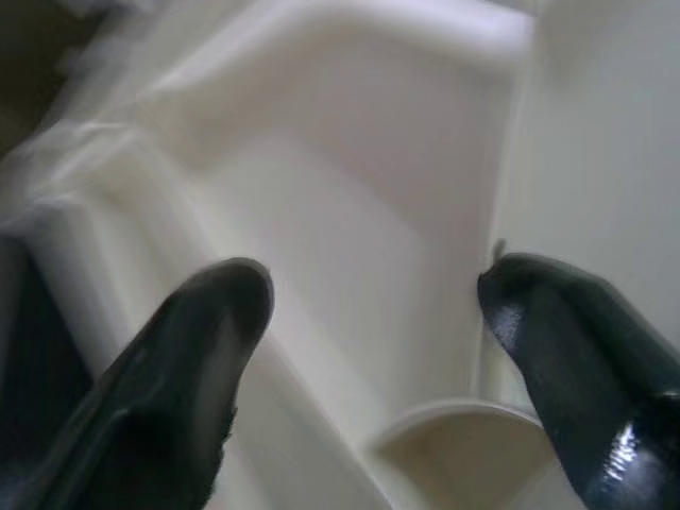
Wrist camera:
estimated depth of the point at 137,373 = 0.06 m
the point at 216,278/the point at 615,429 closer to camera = the point at 615,429
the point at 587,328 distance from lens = 0.07 m
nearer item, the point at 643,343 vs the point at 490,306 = the point at 643,343
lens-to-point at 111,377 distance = 0.06 m
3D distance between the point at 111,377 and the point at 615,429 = 0.07 m
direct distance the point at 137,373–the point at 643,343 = 0.07 m
